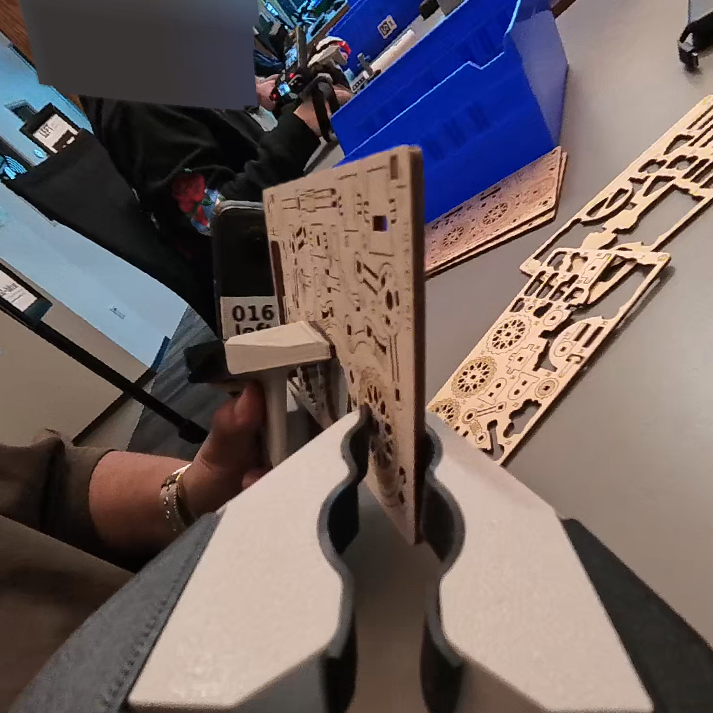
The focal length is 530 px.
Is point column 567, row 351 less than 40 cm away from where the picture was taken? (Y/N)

Y

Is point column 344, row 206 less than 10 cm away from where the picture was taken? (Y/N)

N

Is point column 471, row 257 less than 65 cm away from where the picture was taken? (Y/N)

Y

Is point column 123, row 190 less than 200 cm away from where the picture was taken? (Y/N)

Y

